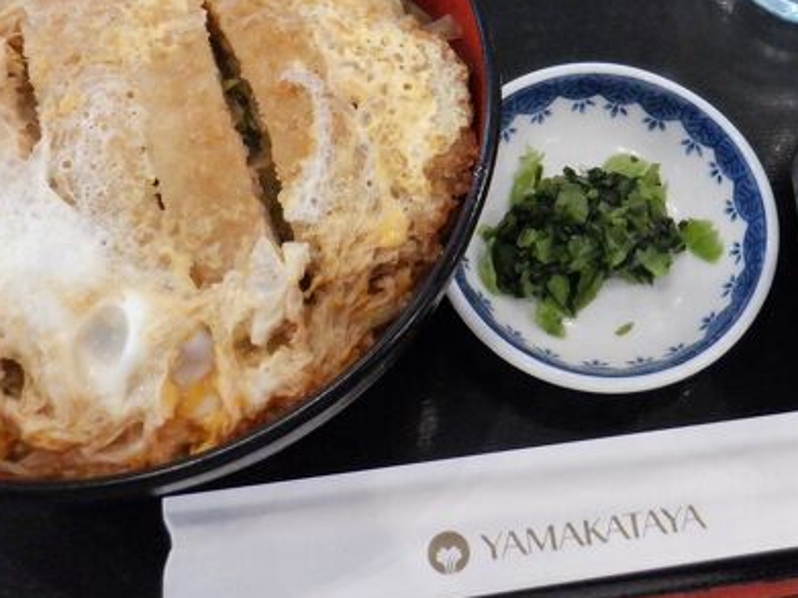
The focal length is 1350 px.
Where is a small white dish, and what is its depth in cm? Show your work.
Position in the image: (694, 190)
Edges: (625, 68), (633, 390)
Size in the image = sqrt((633 - 625)**2 + (390 - 68)**2) = 322 px
Physical size ~ 9.0 cm
Distance from the camera = focal length * physical size / size in the image = 1350 * 9.0 / 322 = 37.7 cm
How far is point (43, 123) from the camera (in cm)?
32.7
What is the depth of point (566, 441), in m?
0.348
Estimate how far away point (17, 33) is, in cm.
34.4
